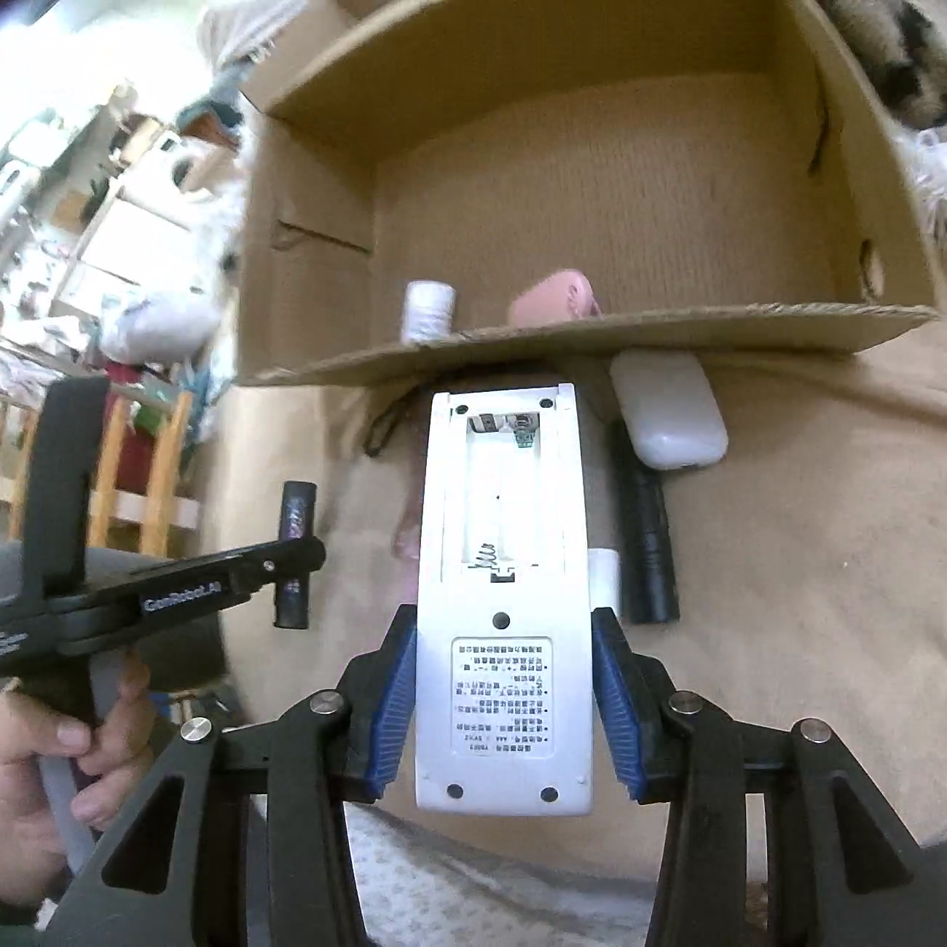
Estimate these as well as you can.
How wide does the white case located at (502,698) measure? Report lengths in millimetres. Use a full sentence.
Measured across, the white case located at (502,698) comes to 41 millimetres.
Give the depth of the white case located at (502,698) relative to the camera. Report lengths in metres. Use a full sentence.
From the viewpoint of this photo, the white case located at (502,698) is 0.096 metres away.
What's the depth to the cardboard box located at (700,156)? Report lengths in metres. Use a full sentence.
The distance from the camera to the cardboard box located at (700,156) is 0.156 metres.
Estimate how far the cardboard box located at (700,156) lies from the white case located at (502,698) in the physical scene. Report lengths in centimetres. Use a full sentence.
The direct distance between the white case located at (502,698) and the cardboard box located at (700,156) works out to 24.4 centimetres.
